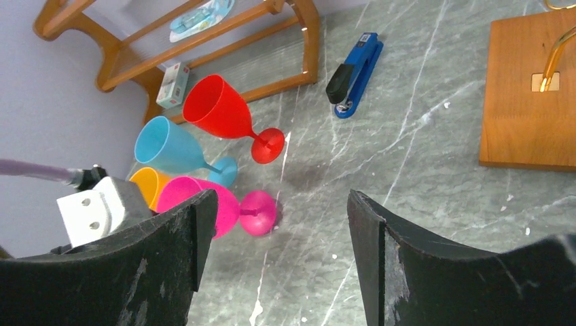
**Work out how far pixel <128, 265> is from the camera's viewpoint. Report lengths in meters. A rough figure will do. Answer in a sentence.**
The distance between the lens and pixel <128, 265> is 0.07 m.

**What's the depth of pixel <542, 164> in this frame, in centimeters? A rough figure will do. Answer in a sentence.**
From where the picture was taken, pixel <542, 164> is about 32 cm away.

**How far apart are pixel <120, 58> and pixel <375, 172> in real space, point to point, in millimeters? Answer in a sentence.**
Taking depth into account, pixel <120, 58> and pixel <375, 172> are 653 mm apart.

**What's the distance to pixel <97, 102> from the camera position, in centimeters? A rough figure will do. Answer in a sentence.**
The distance from the camera to pixel <97, 102> is 74 cm.

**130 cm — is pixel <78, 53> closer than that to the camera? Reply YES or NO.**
YES

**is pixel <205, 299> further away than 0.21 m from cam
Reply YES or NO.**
YES

